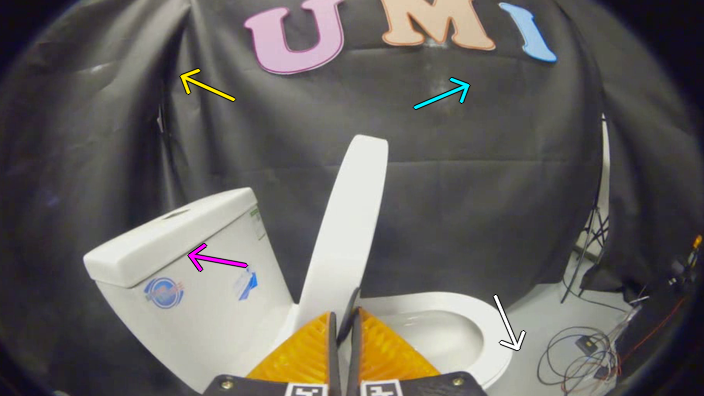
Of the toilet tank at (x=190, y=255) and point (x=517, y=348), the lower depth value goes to the toilet tank at (x=190, y=255).
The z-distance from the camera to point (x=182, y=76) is 57.7 cm.
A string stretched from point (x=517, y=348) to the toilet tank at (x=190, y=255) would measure 102.1 cm.
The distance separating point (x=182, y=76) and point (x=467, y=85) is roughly 85.4 cm.
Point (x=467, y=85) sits 60.9 cm from the camera.
